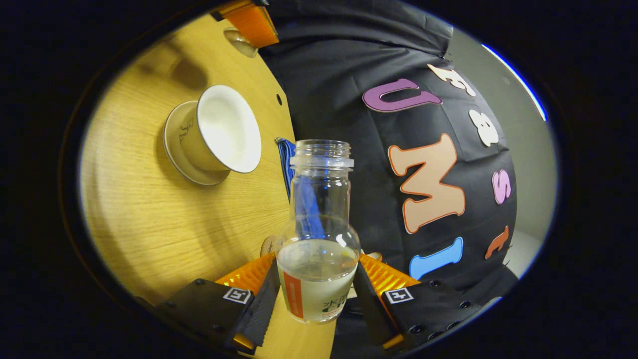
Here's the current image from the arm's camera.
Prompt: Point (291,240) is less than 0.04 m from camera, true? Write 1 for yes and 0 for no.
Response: 0

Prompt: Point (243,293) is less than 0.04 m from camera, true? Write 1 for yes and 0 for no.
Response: 0

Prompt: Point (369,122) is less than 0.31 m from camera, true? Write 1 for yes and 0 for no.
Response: 0

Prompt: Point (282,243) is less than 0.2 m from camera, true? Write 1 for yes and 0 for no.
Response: 1

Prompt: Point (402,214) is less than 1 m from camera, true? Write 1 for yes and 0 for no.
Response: 1

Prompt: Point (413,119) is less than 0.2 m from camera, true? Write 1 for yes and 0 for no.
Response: 0

